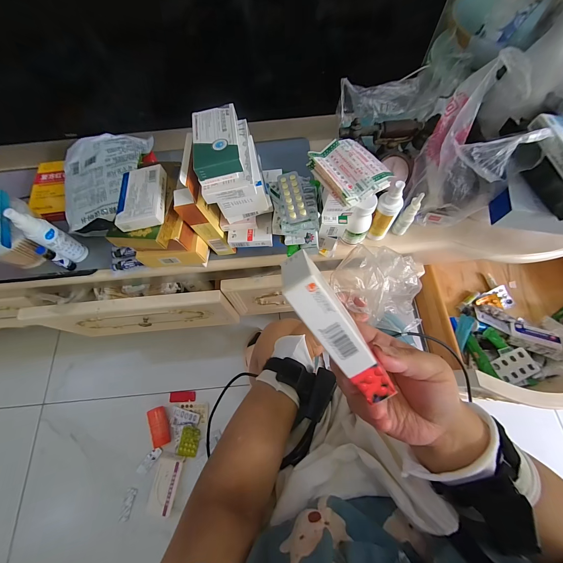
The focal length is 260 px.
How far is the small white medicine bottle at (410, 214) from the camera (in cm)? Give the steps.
Edge pixels: (424, 193), (394, 234)
True size ≈ 9.1 cm
Size in the image = √((424 − 394)² + (234 − 193)²) = 51 px
Depth = focal length × true size ÷ size in the image = 260 × 9.1 ÷ 51 = 46.4 cm
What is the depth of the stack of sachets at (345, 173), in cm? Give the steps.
Edge pixels: (330, 142), (377, 192)
True size ≈ 9.0 cm
Size in the image = √((377 − 330)² + (192 − 142)²) = 69 px
Depth = focal length × true size ÷ size in the image = 260 × 9.0 ÷ 69 = 33.9 cm
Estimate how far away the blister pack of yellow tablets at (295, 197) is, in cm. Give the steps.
Edge pixels: (287, 173), (297, 222)
True size ≈ 8.0 cm
Size in the image = √((297 − 287)² + (222 − 173)²) = 50 px
Depth = focal length × true size ÷ size in the image = 260 × 8.0 ÷ 50 = 41.6 cm
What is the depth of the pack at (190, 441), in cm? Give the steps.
Edge pixels: (193, 426), (185, 457)
True size ≈ 10.1 cm
Size in the image = √((193 − 185)² + (457 − 426)²) = 32 px
Depth = focal length × true size ÷ size in the image = 260 × 10.1 ÷ 32 = 82.1 cm
